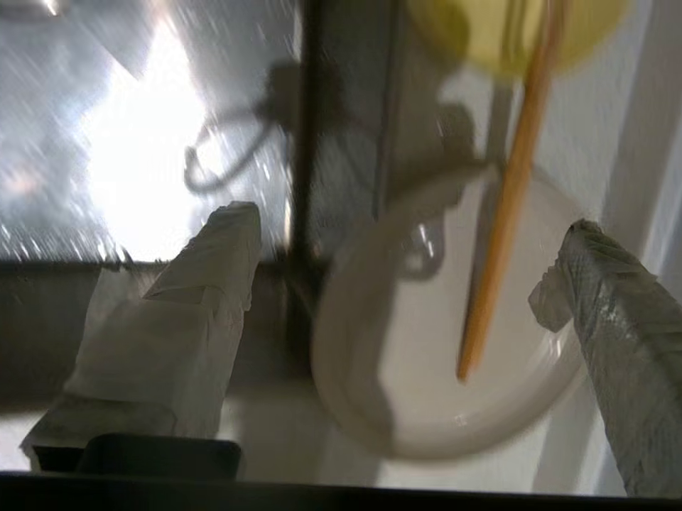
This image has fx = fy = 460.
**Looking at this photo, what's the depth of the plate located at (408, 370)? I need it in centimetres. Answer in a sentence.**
The plate located at (408, 370) is at a depth of 29.7 cm.

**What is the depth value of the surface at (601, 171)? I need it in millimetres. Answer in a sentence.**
From where the picture was taken, the surface at (601, 171) is about 292 mm away.

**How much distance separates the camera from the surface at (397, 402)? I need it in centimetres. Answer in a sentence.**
Relative to the camera, the surface at (397, 402) sits at a depth of 30.0 cm.

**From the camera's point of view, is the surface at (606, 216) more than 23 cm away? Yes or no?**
Yes

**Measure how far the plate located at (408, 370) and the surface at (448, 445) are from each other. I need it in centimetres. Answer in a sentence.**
A straight line from the plate located at (408, 370) to the surface at (448, 445) would be 6.3 cm long.

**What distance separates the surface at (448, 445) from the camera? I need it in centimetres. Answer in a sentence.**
The depth of the surface at (448, 445) is 30.8 cm.

